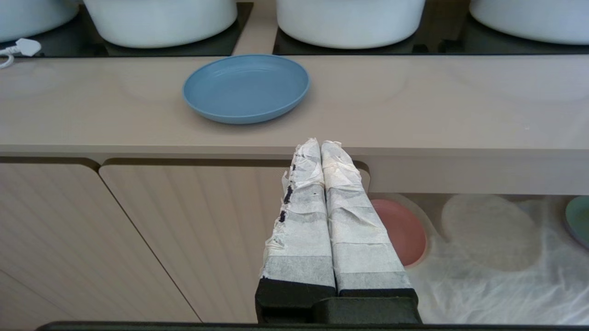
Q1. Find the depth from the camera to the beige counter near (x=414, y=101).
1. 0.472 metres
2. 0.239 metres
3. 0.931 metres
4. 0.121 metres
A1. 1

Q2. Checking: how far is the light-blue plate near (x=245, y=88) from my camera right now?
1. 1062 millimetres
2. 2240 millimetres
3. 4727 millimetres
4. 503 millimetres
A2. 4

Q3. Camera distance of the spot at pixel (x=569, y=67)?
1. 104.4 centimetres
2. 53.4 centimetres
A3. 2

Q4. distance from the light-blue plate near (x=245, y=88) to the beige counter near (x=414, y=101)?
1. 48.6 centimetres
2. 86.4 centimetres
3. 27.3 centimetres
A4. 3

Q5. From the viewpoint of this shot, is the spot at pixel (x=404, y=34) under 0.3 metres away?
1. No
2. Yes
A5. 1

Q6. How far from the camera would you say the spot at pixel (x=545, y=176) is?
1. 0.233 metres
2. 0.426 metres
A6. 2

